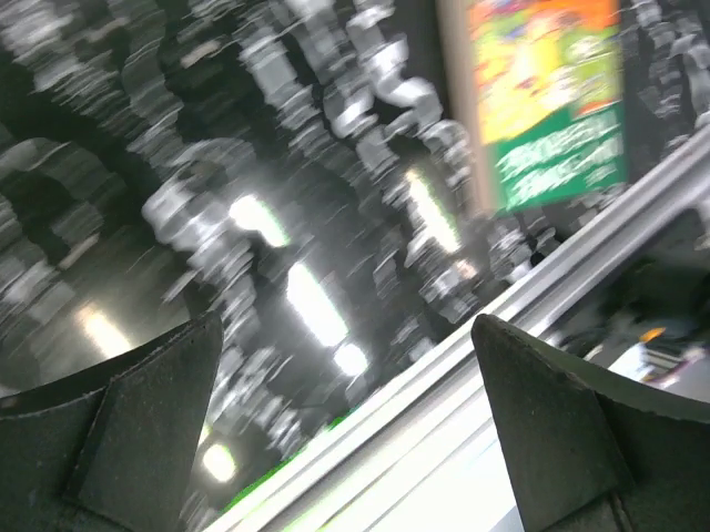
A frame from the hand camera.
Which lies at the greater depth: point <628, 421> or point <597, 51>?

The more distant is point <597, 51>.

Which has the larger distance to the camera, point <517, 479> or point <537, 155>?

I think point <537, 155>.

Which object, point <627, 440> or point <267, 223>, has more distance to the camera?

That's point <267, 223>.

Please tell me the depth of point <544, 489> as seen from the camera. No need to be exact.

I'd estimate 10 centimetres.

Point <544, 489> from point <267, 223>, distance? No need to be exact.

Around 22 centimetres, point to point.

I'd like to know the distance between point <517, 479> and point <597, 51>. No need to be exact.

~34 centimetres

